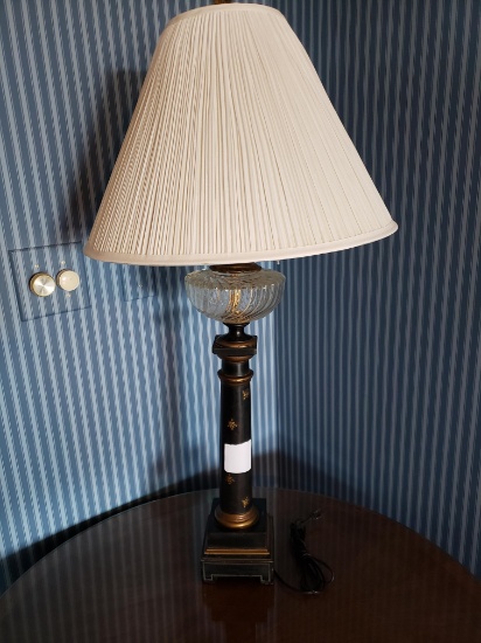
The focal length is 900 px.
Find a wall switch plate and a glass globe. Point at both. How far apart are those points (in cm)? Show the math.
Wall switch plate: at (51, 268), depth ≈ 151.3 cm
Glass globe: at (235, 292), depth ≈ 132.2 cm
Difference in the image plane ≈ 31.2 cm
Depth difference = 151.3 - 132.2 = 19.1 cm
Total distance = √(difference in the image plane² + depth difference²) = √(31.2² + 19.1²) = 36.6 cm
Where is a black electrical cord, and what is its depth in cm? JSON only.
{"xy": [307, 561], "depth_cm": 144.4}
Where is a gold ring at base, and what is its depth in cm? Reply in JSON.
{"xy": [237, 518], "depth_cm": 144.6}
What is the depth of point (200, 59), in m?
1.17
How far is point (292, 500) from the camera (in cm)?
163.1
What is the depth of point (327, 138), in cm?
119.4
